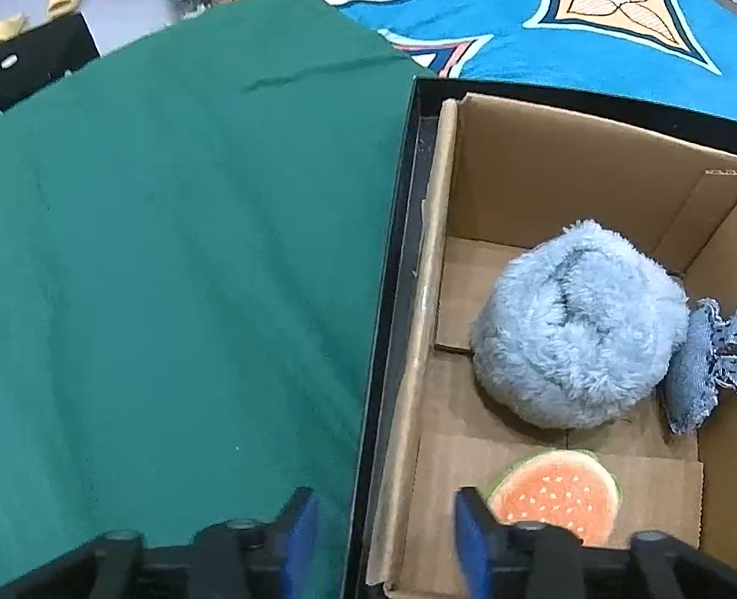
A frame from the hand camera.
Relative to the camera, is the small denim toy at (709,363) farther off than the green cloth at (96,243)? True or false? False.
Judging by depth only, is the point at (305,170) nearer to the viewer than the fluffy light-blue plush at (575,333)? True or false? False.
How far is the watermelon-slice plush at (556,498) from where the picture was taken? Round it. 7 inches.
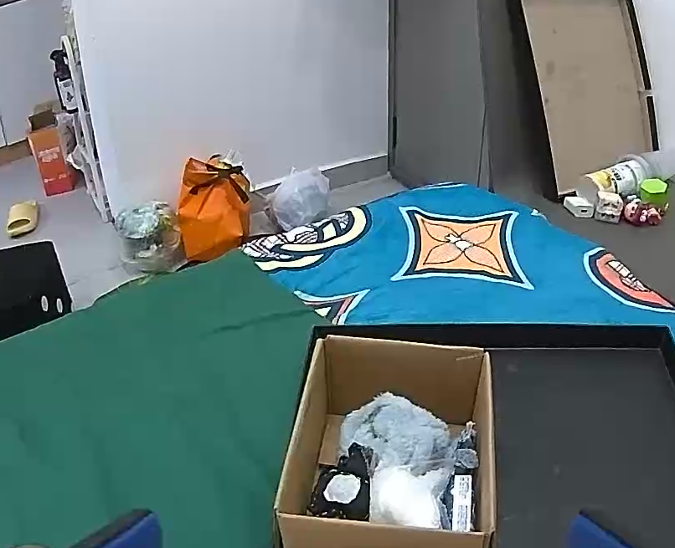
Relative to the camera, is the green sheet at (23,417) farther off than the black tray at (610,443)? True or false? True.
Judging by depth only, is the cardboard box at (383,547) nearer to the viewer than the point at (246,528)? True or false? True.
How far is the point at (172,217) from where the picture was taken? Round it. 61 inches.
